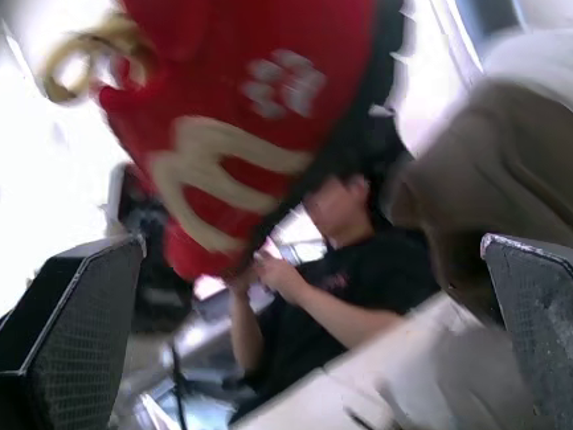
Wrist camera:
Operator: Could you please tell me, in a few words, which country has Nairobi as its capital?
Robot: Kenya
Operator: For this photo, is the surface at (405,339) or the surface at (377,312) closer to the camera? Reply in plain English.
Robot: It's the surface at (405,339).
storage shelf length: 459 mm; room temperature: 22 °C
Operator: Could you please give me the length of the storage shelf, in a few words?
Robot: 459 mm
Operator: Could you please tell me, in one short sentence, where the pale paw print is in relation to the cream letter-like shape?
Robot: The paw print is above and to the right of the cream letter-like shape.
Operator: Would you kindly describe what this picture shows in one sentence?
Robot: A blurry red item with a cream letter-like shape and a dark edge is close to the camera between two gripper fingers, with a person in a dark shirt behind it.
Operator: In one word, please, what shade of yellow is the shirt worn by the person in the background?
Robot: Black
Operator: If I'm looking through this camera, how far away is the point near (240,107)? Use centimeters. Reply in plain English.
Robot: About 14.2 cm from the camera.
